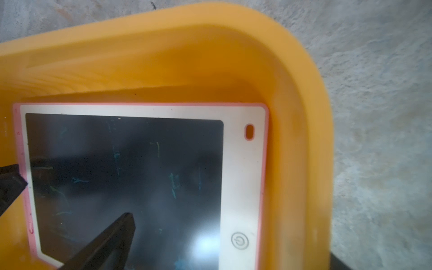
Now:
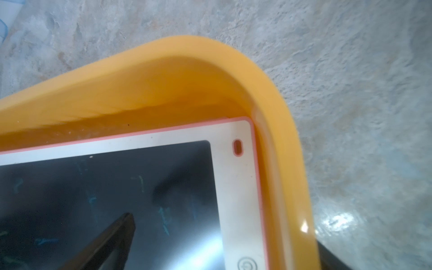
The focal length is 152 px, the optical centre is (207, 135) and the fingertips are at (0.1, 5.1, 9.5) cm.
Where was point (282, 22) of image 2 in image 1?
[366, 5]
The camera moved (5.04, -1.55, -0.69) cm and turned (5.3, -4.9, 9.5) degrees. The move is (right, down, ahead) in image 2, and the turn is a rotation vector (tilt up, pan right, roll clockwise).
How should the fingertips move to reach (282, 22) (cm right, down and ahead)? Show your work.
Match in image 1: (366, 5)
Lens distortion: small
Corrected for the turn = (366, 5) rotated by (-5.3, 4.9, -9.5) degrees = (357, -7)
Disparity in x = 357 − 282 = 75 px
Pixels from centre = 357 − 207 = 150 px
Depth = (focal length × move right − pixels from centre × move ahead) / disparity = (152 × 5.04 − 150 × (-0.69)) / 75 = (766.08 − (-103.5)) / 75 = 869.58 / 75 = 11.6 cm
Right of the camera ≈ 5.8 cm
Down from the camera ≈ -8.0 cm
Offset = (right, down, depth) − fingertips = (5.8, -8.0, 11.6) − (0.1, 5.1, 9.5) = (5.7, -13.1, 2.1) cm
Between the fingers? no
